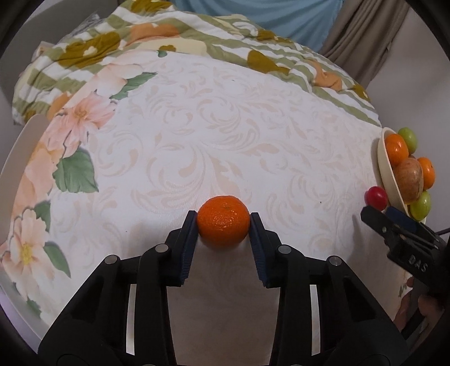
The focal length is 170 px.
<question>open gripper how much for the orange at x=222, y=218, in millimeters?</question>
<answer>33mm</answer>
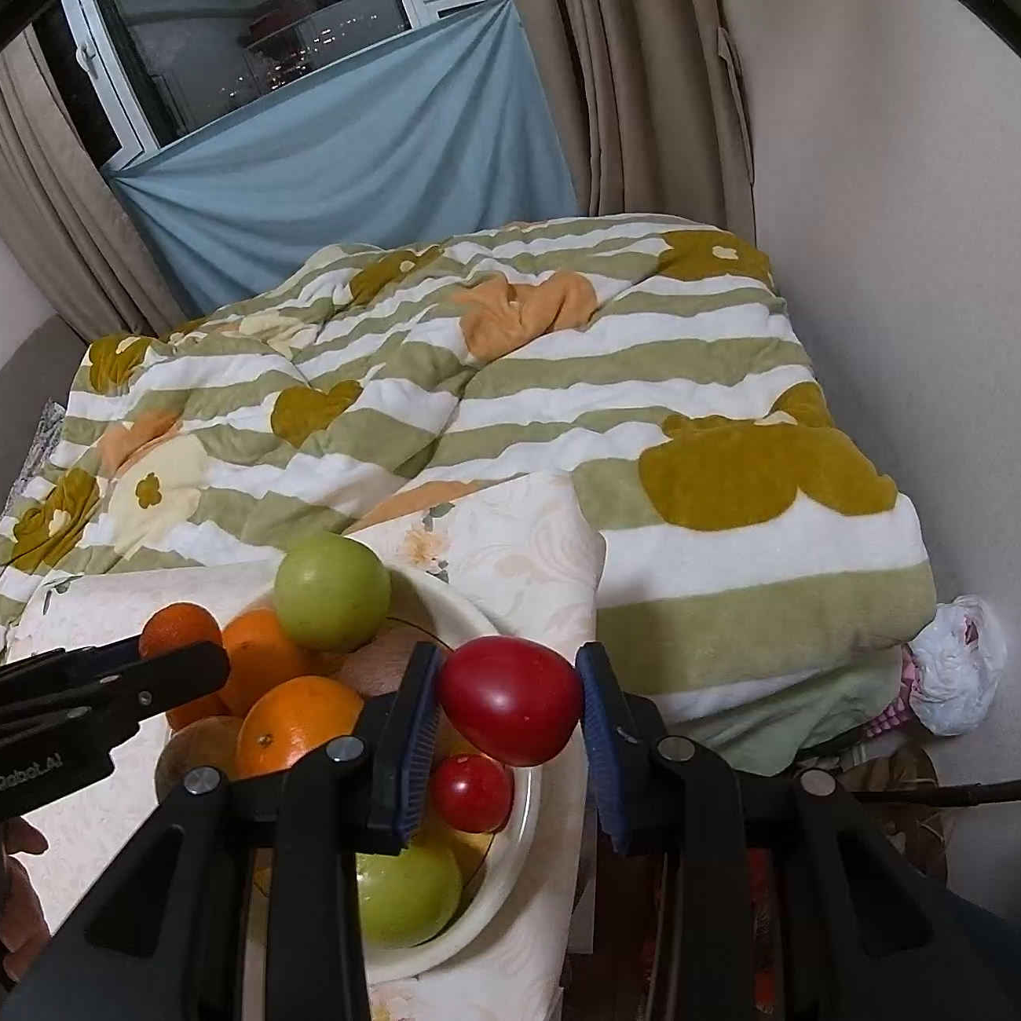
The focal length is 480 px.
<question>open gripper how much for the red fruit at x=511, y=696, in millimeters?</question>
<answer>33mm</answer>
